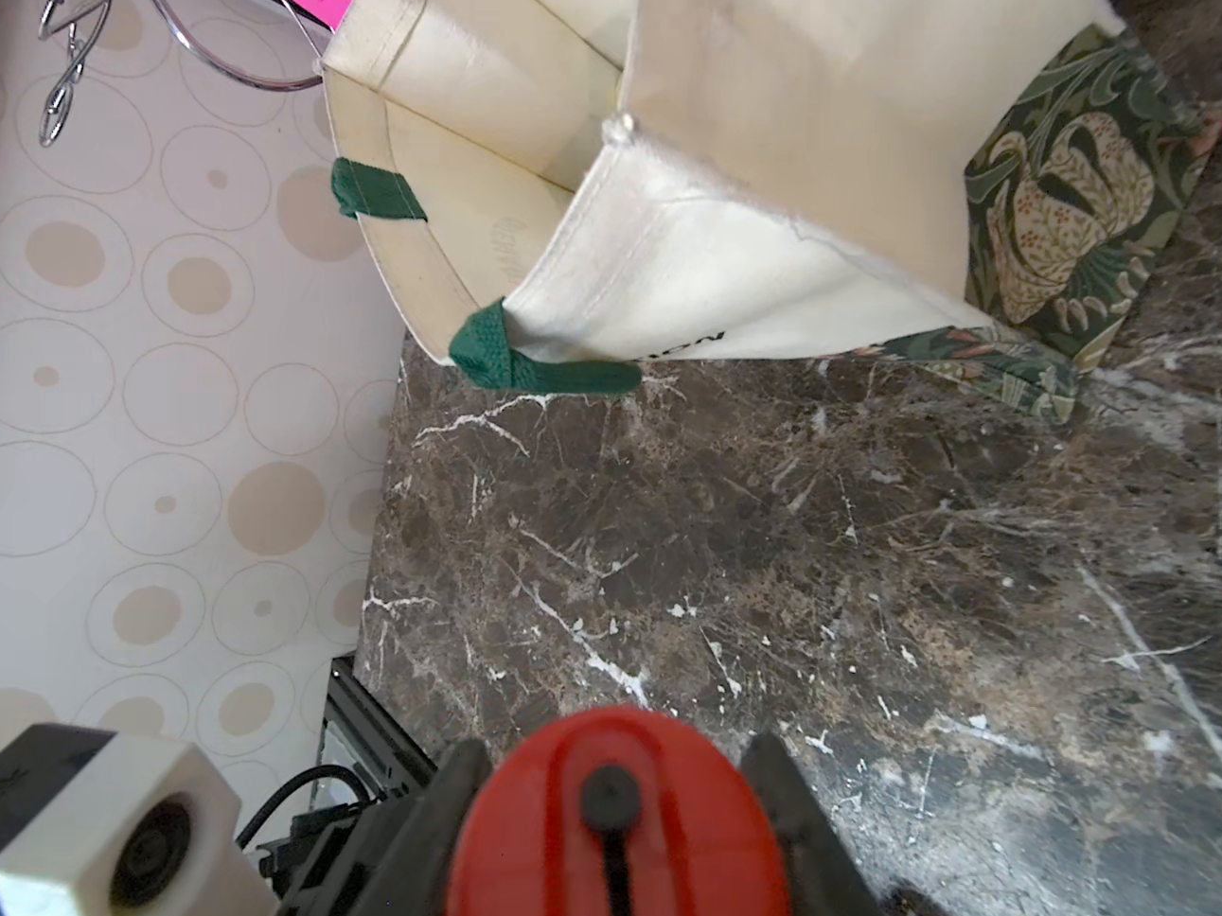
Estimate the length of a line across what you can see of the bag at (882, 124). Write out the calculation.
Actual size ≈ 39.1 cm
Edge pixels: (327, 94), (1211, 143)
Size in the image = √((1211 - 327)² + (143 - 94)²) = 885 px
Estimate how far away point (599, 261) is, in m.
0.175
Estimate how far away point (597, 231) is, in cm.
16.3
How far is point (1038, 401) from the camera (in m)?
0.272
